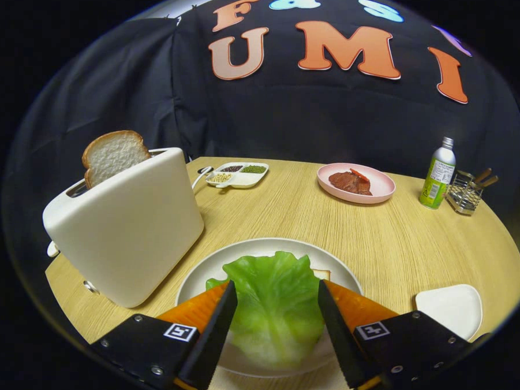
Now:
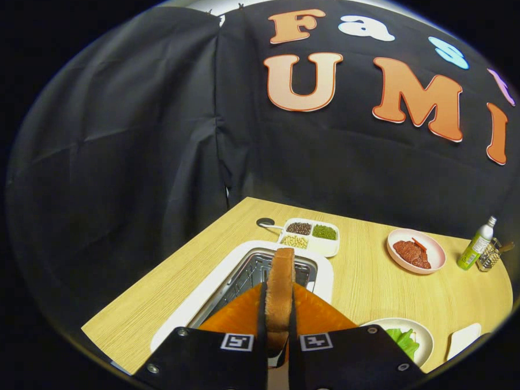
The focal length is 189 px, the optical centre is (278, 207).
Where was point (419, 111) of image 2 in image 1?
[345, 56]
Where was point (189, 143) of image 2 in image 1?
[151, 122]
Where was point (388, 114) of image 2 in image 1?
[314, 64]
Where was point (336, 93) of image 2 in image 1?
[265, 57]
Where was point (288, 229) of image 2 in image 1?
[220, 170]
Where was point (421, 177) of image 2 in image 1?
[363, 116]
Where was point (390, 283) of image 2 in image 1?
[312, 208]
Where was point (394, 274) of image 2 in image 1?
[321, 202]
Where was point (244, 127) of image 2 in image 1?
[198, 101]
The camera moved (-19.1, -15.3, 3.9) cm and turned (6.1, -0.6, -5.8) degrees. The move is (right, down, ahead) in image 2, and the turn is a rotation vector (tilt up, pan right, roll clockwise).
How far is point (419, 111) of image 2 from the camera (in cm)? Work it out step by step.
Same point in image 1: (345, 56)
Lens distortion: too large to triangulate
Estimated depth: about 43.5 cm
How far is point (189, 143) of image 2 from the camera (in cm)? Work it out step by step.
Same point in image 1: (151, 122)
Lens distortion: too large to triangulate
Estimated depth: about 71.4 cm
